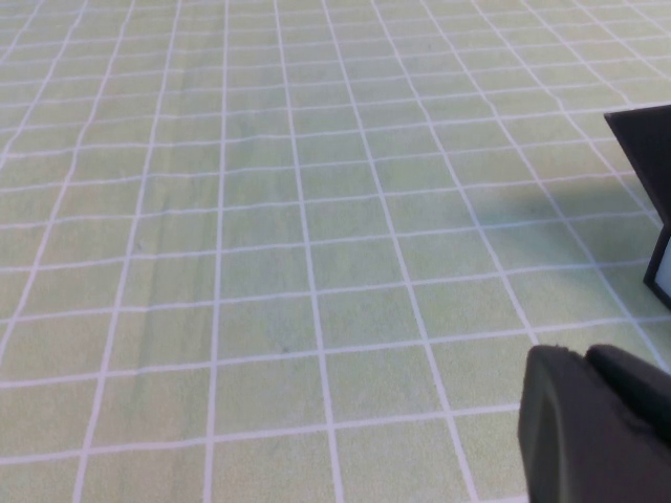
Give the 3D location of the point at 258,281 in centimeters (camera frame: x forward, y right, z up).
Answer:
(32.7, -3.8, -1.1)

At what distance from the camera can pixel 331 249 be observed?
0.345m

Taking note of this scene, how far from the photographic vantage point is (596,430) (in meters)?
0.079

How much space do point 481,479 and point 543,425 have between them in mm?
171

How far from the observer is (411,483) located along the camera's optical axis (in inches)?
9.37

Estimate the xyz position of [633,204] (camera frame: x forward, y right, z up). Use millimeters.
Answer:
(365, 173, 32)

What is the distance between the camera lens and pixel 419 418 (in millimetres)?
260

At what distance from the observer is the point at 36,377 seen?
283 millimetres

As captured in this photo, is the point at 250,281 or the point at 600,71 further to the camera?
the point at 600,71

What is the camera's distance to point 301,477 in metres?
0.241

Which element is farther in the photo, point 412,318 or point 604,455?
point 412,318

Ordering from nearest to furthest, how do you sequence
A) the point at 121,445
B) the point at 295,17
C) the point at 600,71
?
the point at 121,445 → the point at 600,71 → the point at 295,17

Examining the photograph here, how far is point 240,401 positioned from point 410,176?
0.632 ft

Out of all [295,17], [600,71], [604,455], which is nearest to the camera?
[604,455]

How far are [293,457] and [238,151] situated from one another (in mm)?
239

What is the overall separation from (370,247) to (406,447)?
125 millimetres

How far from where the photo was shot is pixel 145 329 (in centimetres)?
30.3

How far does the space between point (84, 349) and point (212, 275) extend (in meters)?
0.072

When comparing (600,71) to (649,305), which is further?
(600,71)

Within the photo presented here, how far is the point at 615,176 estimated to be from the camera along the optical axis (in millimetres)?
389

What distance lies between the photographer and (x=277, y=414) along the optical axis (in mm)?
264

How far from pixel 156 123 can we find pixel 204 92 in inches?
2.20

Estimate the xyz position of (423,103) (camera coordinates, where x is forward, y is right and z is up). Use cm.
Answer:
(47.4, 6.8, 11.7)
